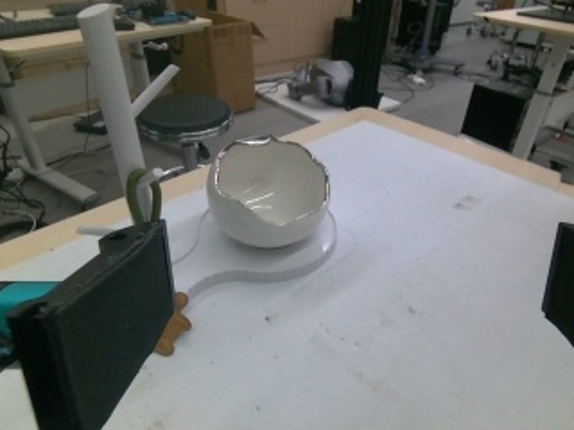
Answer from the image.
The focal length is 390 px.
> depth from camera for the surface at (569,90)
206.3 cm.
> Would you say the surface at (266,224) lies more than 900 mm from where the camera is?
No.
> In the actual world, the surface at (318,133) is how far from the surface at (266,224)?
44.0 cm.
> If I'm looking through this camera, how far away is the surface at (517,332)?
36.2 cm.
